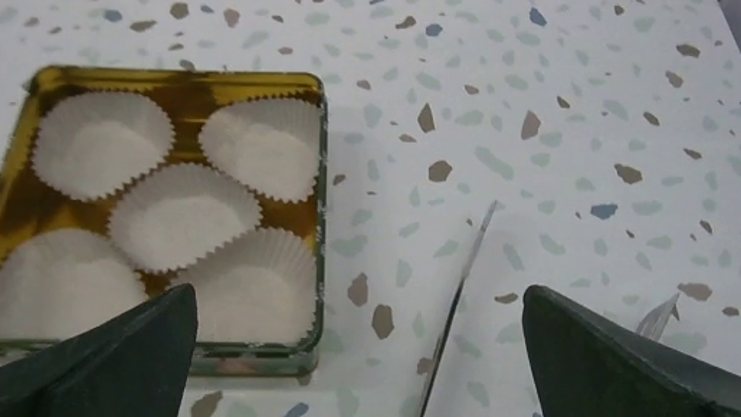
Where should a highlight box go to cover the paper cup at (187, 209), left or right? Left
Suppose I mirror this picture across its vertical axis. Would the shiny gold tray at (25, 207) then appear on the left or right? Right
